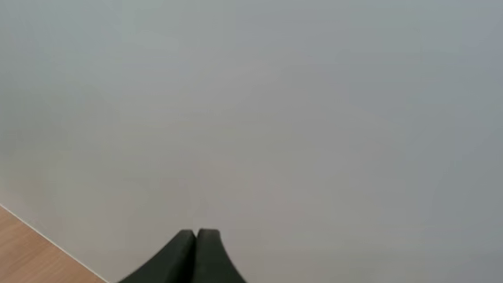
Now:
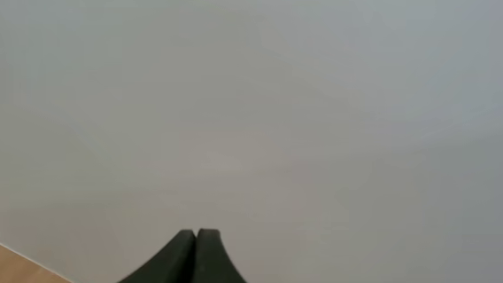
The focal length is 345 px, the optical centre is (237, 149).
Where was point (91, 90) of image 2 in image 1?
[221, 146]
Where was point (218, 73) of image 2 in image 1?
[395, 136]
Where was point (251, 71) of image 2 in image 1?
[449, 136]
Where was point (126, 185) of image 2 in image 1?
[250, 249]
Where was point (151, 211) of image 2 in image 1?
[278, 280]
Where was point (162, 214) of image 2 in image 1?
out of view
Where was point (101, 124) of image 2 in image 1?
[228, 183]
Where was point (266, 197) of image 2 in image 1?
out of view
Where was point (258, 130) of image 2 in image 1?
[446, 210]
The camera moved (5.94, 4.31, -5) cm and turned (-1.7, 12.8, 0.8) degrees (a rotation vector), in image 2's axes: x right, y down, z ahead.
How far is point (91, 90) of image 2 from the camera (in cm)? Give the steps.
Match in image 1: (221, 146)
Lens distortion: small
With the camera's turn undone = (221, 146) rotated by (1.7, -12.8, -0.8) degrees = (141, 136)
Parallax in x = 141 - 91 = 50 px
Pixels from centre = 141 - 237 = -96 px
Depth = (focal length * move right - pixels from centre * move ahead) / parallax = (345 * 5.94 - (-96) * (-5)) / 50 = (2049.3 - 480) / 50 = 1569.3 / 50 = 31.4 cm
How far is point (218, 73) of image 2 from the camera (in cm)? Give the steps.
Match in image 1: (395, 136)
Lens distortion: small
With the camera's turn undone = (395, 136) rotated by (1.7, -12.8, -0.8) degrees = (309, 125)
Parallax in x = 309 - 218 = 91 px
Pixels from centre = 309 - 237 = 72 px
Depth = (focal length * move right - pixels from centre * move ahead) / parallax = (345 * 5.94 - 72 * (-5)) / 91 = (2049.3 - (-360)) / 91 = 2409.3 / 91 = 26.5 cm
